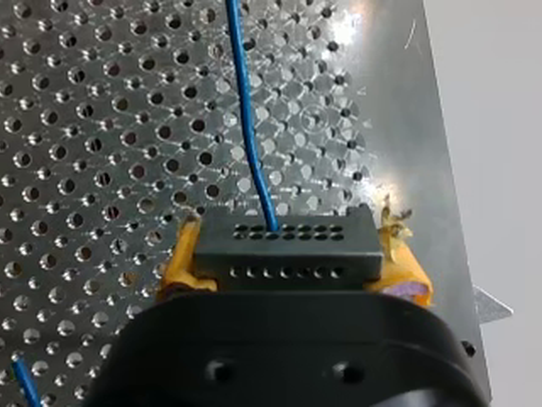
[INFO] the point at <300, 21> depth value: 314 mm
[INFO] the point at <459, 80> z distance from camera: 349 mm
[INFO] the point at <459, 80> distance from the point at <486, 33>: 38 mm
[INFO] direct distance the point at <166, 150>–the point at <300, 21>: 113 mm
